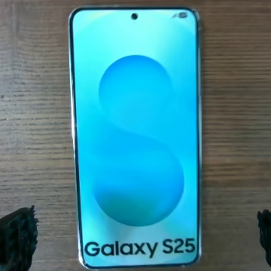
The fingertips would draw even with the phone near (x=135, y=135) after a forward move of 5.1 centimeters.
